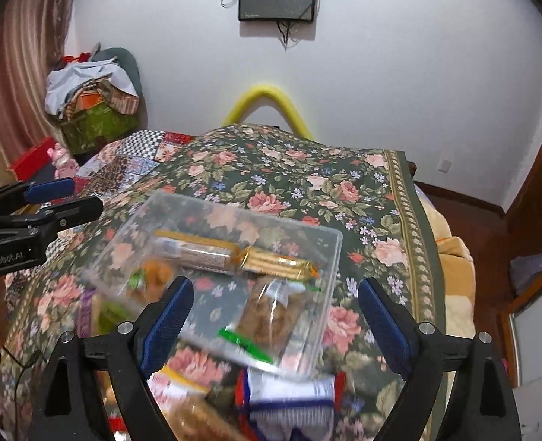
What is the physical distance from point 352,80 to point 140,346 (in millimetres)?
1376

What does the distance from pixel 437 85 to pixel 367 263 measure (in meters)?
1.33

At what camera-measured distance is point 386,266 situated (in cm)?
29.1

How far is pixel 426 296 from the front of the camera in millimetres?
243

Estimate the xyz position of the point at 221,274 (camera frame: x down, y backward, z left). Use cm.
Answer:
(7.0, -28.8, 6.5)

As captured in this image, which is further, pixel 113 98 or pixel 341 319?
pixel 113 98

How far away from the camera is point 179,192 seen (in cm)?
39.1

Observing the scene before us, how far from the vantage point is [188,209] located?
11.74 inches

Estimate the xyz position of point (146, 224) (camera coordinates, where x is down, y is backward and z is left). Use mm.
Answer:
(6, -283, 170)

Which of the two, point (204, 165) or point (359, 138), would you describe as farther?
point (359, 138)

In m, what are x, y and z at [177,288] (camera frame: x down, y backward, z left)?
(0.031, -0.095, 0.042)

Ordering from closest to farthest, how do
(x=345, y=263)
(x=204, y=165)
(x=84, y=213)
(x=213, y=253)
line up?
(x=84, y=213), (x=213, y=253), (x=345, y=263), (x=204, y=165)

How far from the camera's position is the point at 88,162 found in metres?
0.83

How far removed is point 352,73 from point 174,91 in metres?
1.11

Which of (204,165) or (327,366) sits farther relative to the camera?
(204,165)

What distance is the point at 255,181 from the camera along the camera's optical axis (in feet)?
1.33

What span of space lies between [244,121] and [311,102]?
17.00 inches

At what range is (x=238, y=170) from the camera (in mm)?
426

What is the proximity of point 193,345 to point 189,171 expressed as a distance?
328 mm

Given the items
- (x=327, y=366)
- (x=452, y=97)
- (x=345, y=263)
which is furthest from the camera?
(x=452, y=97)

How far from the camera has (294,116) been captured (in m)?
1.27

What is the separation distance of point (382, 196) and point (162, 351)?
0.45 metres

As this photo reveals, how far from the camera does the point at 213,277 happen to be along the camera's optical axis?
28.6 cm
